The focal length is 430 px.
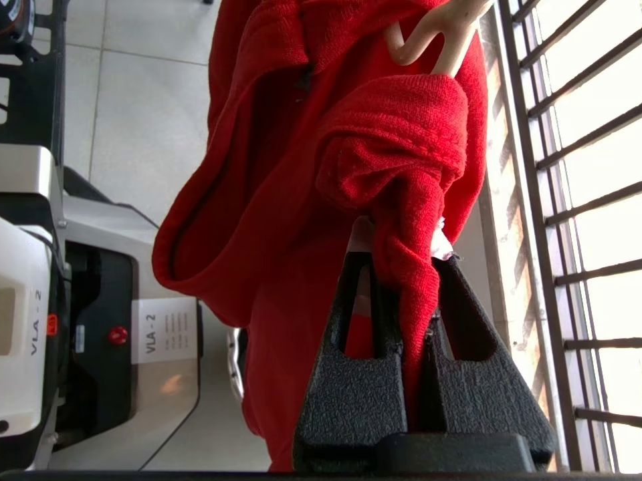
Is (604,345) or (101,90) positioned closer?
(604,345)

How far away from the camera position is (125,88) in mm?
1081

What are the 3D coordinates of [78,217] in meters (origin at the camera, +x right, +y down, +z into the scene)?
(-0.404, -0.039, 0.757)

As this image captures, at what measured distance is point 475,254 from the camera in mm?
950

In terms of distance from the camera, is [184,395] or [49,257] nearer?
[49,257]

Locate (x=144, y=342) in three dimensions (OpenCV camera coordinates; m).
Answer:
(-0.287, 0.167, 0.733)

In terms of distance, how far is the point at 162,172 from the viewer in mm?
1046

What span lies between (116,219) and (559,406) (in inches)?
34.64

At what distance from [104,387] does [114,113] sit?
653mm

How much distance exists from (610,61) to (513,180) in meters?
0.290

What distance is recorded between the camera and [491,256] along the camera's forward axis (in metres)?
0.895

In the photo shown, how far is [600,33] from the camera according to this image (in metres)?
0.807

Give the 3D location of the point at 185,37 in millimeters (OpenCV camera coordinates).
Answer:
(-352, -531, 1158)

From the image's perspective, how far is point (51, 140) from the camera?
0.481 m

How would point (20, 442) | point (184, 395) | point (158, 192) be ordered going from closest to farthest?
point (20, 442), point (184, 395), point (158, 192)

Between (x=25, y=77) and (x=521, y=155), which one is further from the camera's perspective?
(x=521, y=155)

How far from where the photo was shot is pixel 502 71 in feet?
3.312

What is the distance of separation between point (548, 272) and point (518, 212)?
0.486 ft

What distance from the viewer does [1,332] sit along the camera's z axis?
0.408m

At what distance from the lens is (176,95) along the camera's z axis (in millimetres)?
1107

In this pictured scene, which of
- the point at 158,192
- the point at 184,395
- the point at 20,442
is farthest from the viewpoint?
the point at 158,192

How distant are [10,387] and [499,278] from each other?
0.794 m

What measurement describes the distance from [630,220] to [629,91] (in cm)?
23.8
